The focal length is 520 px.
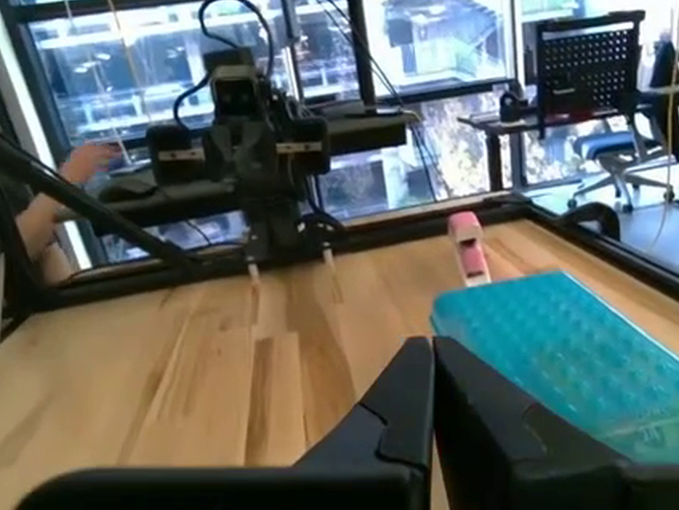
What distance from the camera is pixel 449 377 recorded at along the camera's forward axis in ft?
0.276

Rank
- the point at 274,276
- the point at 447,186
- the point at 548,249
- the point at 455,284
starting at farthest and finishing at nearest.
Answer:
the point at 447,186 → the point at 274,276 → the point at 548,249 → the point at 455,284

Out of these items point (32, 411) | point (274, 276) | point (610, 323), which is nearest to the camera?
point (610, 323)

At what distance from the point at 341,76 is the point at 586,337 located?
3.124 m

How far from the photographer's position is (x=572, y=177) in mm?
3489

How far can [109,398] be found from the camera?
0.492 metres

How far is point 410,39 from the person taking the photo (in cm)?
340.3

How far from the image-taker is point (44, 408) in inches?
19.49

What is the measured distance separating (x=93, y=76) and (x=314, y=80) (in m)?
1.211

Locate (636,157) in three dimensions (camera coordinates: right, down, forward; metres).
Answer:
(1.894, -0.619, 3.180)

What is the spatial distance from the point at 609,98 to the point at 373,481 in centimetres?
270.6

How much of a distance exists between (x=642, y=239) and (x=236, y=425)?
2974 millimetres

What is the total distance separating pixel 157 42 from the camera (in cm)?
293.4

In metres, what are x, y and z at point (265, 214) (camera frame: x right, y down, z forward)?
(-0.099, -0.055, 0.731)

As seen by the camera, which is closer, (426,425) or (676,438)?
(426,425)

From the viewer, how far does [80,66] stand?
2923 millimetres

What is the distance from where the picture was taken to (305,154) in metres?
0.606

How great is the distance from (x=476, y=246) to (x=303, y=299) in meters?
0.213

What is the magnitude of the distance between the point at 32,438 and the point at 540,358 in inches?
16.25

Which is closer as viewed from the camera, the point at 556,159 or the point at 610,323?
the point at 610,323

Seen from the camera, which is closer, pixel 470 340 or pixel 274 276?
pixel 470 340

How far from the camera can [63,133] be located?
2.984 metres

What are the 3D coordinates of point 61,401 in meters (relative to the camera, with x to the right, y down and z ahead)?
(-0.255, 0.136, 0.502)
